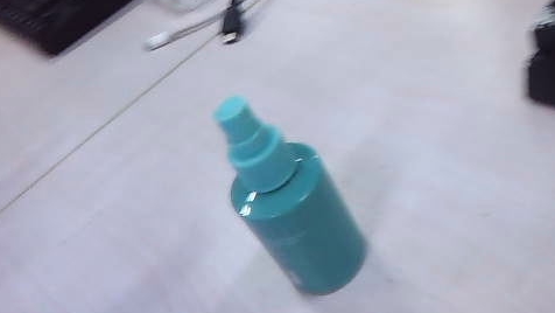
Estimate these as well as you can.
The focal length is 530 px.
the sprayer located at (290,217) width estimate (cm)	4.4
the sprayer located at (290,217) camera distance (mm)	239
